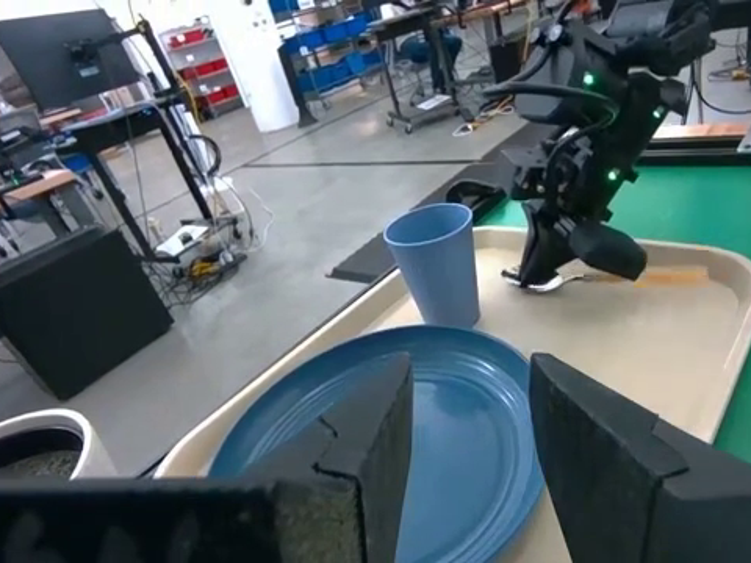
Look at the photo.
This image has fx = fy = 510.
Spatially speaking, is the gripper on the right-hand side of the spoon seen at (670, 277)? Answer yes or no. no
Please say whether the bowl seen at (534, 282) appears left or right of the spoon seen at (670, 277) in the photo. left
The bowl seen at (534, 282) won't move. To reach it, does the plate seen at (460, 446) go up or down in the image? up
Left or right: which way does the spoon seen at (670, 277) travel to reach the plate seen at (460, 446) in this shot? left
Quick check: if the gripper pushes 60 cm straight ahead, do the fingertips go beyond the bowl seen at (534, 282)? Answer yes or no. yes
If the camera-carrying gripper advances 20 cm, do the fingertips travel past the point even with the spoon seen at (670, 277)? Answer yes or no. no
